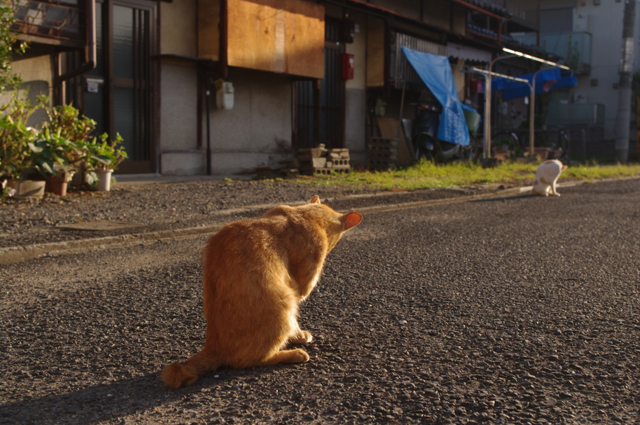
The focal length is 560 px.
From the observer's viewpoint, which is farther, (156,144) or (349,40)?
(349,40)

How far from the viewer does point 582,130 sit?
30031mm

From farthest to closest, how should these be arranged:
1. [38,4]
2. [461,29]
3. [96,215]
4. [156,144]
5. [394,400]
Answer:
[461,29]
[156,144]
[38,4]
[96,215]
[394,400]

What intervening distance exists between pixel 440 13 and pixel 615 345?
64.0 feet

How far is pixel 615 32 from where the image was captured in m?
33.2

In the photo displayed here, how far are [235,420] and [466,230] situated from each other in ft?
17.8

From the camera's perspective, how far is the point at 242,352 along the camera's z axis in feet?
8.71

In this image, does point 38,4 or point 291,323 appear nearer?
point 291,323

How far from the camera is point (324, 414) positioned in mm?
2359

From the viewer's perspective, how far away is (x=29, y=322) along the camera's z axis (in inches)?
141

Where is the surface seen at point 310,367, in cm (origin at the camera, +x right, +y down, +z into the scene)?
(-5, 79, 287)

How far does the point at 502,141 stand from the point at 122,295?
834 inches

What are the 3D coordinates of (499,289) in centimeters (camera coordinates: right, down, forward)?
(140, 60, 437)

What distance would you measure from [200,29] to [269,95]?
8.85 feet

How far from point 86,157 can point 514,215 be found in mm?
6934

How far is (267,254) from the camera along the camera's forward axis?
107 inches

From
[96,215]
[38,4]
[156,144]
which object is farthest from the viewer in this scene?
[156,144]

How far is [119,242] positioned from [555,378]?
4.82m

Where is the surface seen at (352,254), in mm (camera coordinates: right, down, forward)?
(331, 434, 5742)

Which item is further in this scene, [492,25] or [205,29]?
[492,25]

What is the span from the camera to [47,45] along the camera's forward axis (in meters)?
10.3

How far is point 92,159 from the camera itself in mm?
9422

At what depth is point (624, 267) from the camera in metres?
5.16
